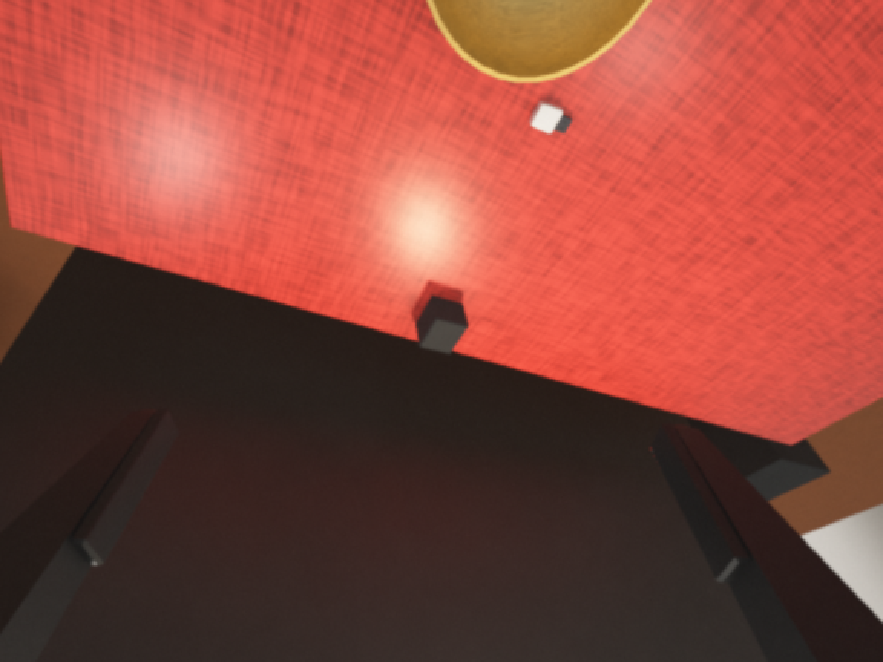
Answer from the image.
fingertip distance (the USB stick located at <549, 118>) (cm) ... 36.2
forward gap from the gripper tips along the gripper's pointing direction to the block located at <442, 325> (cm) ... 34.4
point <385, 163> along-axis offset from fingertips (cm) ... 34.7
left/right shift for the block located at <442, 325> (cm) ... right by 1.9
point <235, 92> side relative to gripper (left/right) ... left
